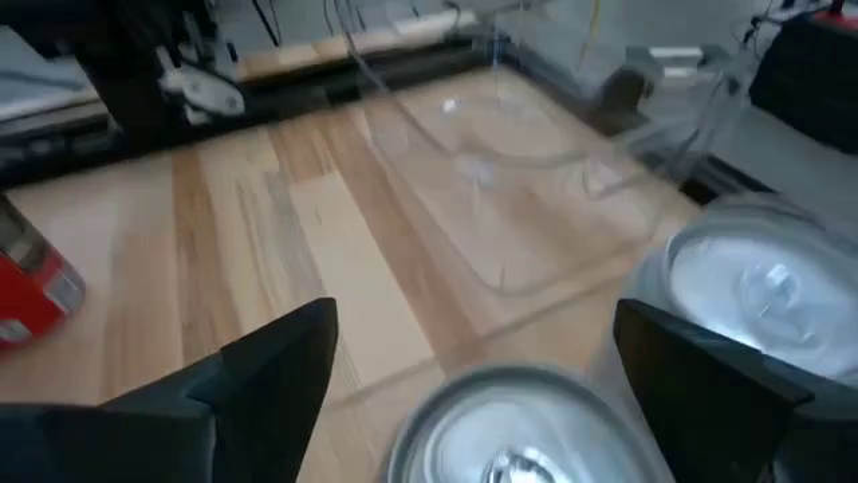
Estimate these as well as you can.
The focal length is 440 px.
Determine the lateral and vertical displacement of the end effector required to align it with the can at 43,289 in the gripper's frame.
left by 23.8 cm, down by 5.6 cm
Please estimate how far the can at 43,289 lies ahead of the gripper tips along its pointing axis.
12.9 cm
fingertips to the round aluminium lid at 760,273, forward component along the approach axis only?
1.1 cm
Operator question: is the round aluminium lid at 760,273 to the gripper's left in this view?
no
